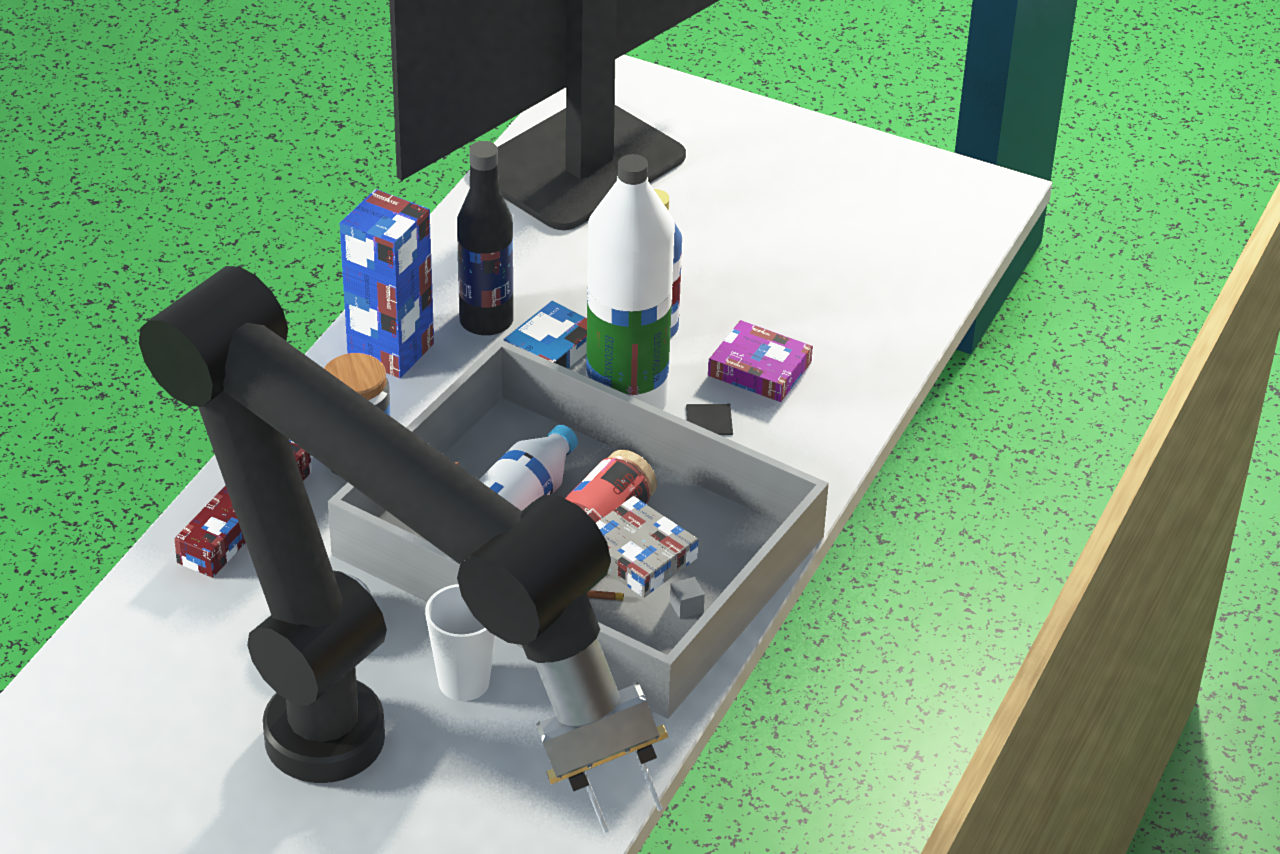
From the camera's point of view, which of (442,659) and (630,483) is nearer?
(442,659)

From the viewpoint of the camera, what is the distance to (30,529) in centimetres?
399.7

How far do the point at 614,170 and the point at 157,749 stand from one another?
1.00 metres

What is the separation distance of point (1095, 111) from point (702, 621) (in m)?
2.30

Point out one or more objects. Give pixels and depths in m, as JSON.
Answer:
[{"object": "bottle", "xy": [630, 287], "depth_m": 2.923}]

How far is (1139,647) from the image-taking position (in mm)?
3123

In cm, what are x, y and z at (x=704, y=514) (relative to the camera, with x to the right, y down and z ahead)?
(6.6, 9.0, 294.2)

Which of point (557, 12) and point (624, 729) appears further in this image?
point (557, 12)

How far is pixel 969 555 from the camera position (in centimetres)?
400.1

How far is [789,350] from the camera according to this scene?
10.183 ft

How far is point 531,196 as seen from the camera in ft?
10.90

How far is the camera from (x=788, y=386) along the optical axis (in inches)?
121.35

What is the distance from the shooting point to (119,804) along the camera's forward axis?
8.664ft

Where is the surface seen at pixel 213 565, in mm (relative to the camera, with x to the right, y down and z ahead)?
(-424, 138, 2853)

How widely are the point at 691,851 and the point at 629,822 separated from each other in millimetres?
974

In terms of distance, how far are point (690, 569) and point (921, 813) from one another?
0.90 metres

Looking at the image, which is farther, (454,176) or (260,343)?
(454,176)

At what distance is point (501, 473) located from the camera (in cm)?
288.7
